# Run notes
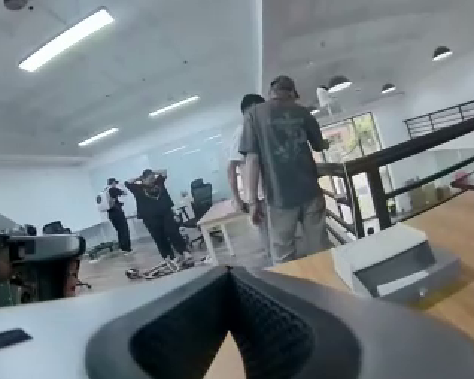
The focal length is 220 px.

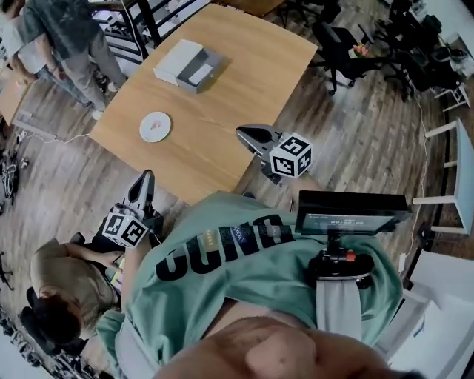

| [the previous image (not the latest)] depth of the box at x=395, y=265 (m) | 0.52 |
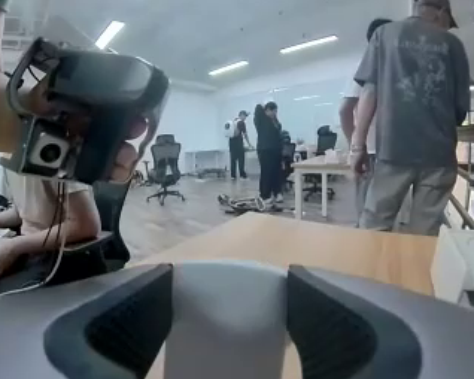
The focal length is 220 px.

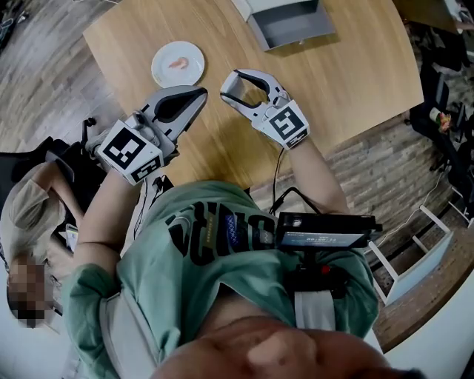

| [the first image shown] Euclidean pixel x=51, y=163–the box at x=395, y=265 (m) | 6.59 |
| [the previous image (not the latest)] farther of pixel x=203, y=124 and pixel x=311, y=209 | pixel x=203, y=124 |
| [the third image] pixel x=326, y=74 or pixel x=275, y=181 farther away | pixel x=326, y=74 |
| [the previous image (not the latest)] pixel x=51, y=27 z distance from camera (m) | 0.13 |
